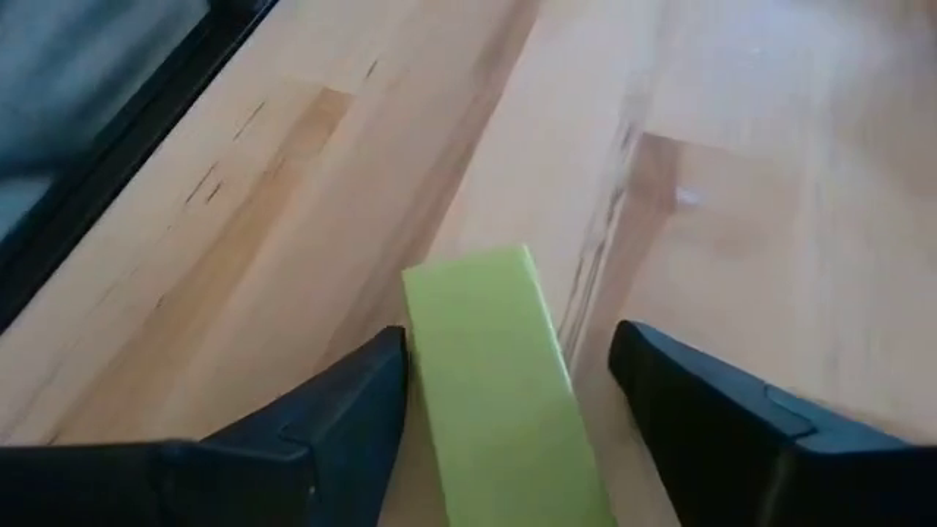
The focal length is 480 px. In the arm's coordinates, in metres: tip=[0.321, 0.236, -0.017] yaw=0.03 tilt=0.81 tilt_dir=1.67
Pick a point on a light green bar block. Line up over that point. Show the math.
Light green bar block: at (498, 382)
Going straight down, the gripper lands at: (523, 345)
Offset right in the image ≈ -0.004 m
Offset up in the image ≈ -0.012 m
Image right, in the arm's axes = (cos(yaw), sin(yaw)) = (cos(0.03), sin(0.03)) = (1.000, 0.030)
Image up, in the arm's axes = (-sin(yaw), cos(yaw)) = (-0.030, 1.000)
Move = offset right × image right + offset up × image up = -0.004 × (1.000, 0.030) + (-0.012) × (-0.030, 1.000) = (-0.004, -0.012) m
Goal = tip + move = (0.321, 0.236) + (-0.004, -0.012) = (0.317, 0.224) m
Distance to move = √((-0.004)² + (-0.012)²) = 0.013 m
Already lined up (within 0.02 m)? 0.013 < 0.02, so yes
